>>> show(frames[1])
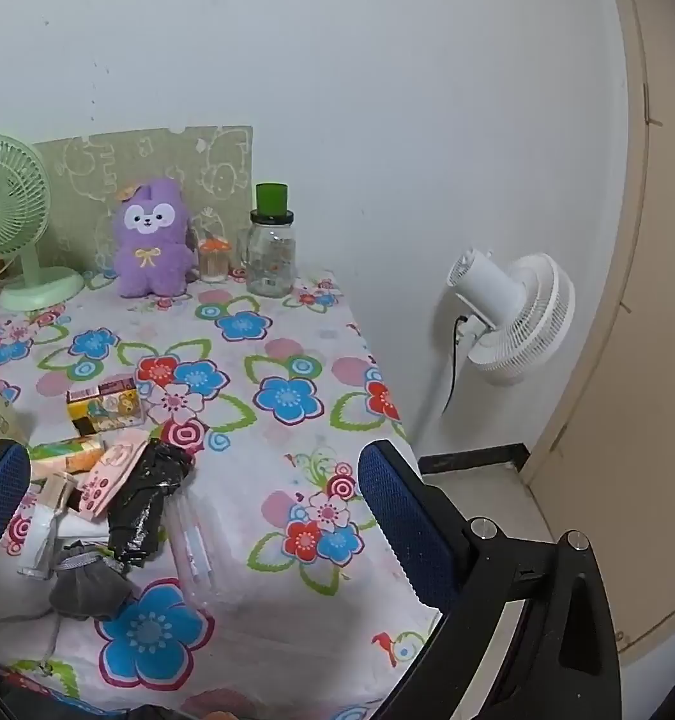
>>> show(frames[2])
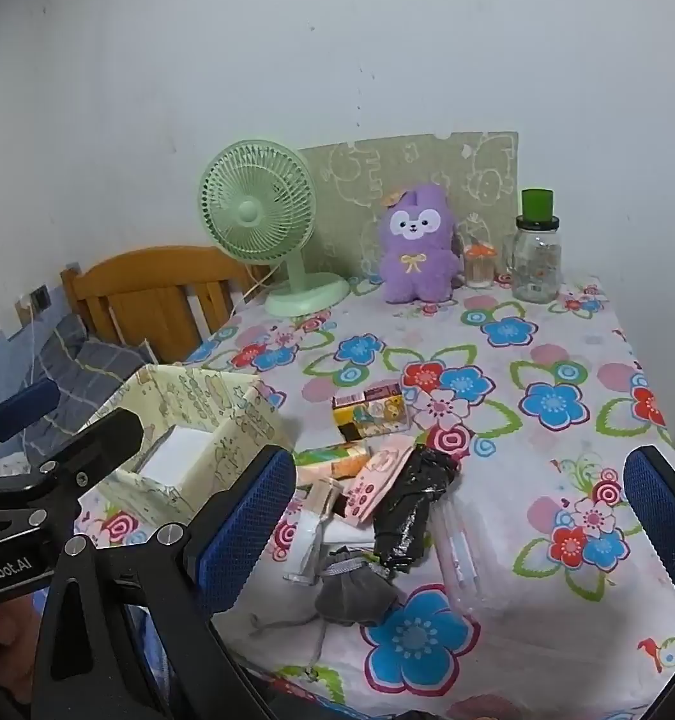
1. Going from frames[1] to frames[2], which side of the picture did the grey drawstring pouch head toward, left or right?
right
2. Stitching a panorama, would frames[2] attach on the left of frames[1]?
yes
